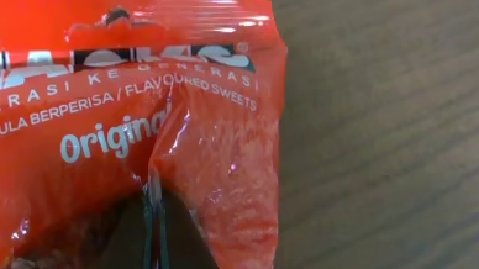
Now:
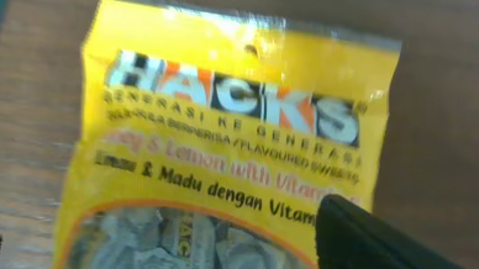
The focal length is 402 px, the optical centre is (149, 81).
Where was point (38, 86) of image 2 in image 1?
out of view
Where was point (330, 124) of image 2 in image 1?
out of view
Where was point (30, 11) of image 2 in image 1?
out of view
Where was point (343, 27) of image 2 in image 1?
out of view
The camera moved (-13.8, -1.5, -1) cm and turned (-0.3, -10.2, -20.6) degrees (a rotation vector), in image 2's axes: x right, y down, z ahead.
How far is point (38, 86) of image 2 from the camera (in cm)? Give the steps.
Same point in image 1: out of view, so can't triangulate
Depth ~ 16.9 cm
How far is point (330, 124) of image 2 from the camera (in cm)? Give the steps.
Same point in image 1: out of view, so can't triangulate
Depth ~ 13.8 cm
